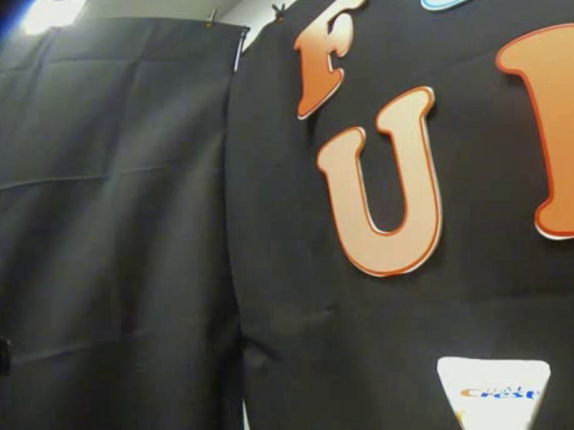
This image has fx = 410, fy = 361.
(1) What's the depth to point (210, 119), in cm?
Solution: Maybe 107.4 cm.
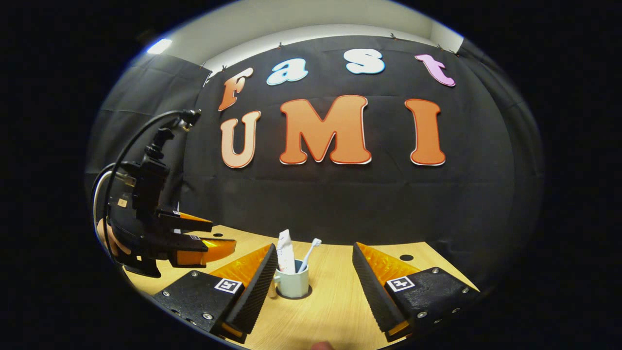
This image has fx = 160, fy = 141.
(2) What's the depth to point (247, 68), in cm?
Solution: Maybe 66.4 cm.
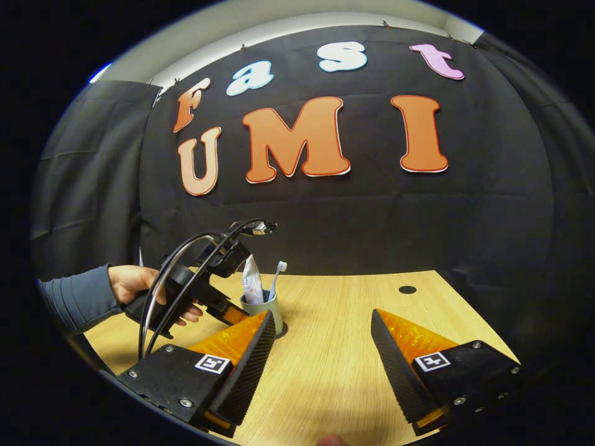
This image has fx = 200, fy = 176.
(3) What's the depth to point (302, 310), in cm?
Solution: Maybe 45.1 cm.
